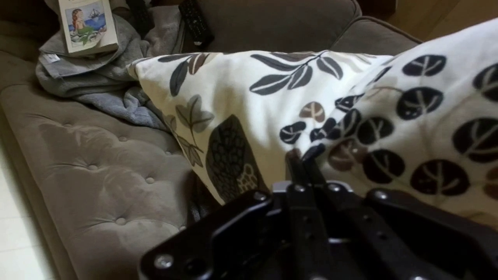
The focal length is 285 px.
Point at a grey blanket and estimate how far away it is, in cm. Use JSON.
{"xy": [112, 93], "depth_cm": 85.9}
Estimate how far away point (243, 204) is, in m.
0.114
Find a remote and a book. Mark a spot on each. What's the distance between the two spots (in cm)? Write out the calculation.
Remote: pixel (195, 23), depth ≈ 78.7 cm
Book: pixel (86, 27), depth ≈ 78.8 cm
Offset in the image plane ≈ 30.2 cm
Depth offset = 78.8 − 78.7 = 0.1 cm
Distance = √(offset in the image plane² + depth offset²) = √(30.2² + 0.1²) = 30.2 cm
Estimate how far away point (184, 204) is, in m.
0.706
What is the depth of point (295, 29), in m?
0.701
